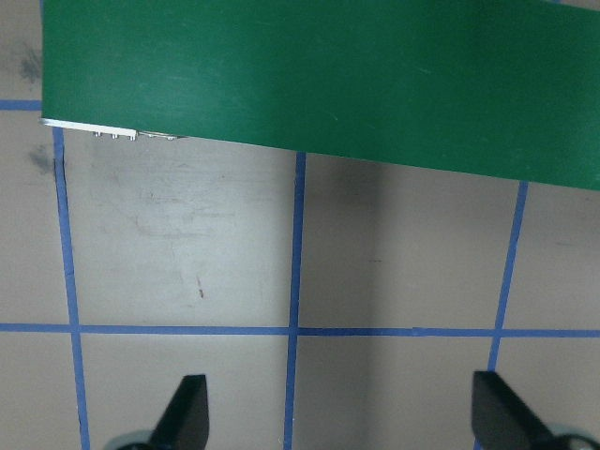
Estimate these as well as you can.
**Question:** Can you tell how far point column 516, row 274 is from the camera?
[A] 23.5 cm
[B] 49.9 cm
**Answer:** [B]

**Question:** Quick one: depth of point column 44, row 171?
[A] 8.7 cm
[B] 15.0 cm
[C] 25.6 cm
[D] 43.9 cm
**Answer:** [D]

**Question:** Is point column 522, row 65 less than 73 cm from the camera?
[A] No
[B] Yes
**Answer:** [B]

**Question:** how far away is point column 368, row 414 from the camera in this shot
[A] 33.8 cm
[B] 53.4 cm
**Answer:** [B]

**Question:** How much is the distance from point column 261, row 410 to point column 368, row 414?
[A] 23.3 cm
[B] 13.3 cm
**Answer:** [B]

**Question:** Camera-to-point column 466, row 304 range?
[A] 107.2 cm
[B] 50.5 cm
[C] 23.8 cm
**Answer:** [B]

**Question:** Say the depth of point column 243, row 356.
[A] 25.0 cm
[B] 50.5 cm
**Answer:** [B]

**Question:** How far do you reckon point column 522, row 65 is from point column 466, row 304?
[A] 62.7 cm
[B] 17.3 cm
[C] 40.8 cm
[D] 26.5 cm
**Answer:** [D]

